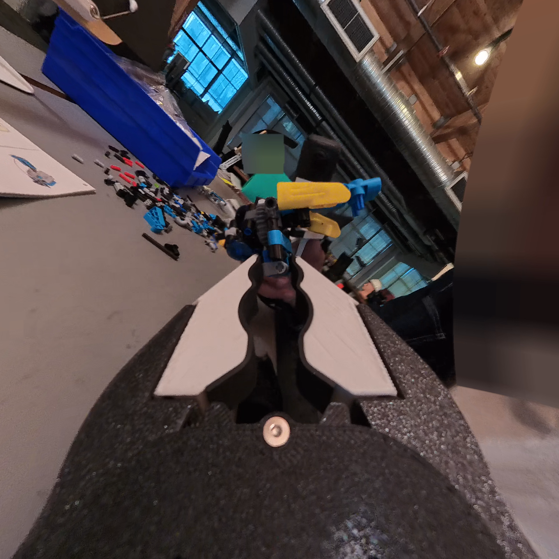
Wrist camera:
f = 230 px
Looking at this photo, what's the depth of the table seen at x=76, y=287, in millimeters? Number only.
169

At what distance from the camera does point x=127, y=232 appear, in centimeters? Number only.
26.2

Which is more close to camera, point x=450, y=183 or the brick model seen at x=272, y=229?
brick model seen at x=272, y=229

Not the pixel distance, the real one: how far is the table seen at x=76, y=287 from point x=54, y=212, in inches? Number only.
3.4

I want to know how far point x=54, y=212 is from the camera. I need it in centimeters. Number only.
20.2

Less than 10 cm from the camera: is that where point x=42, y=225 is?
nope

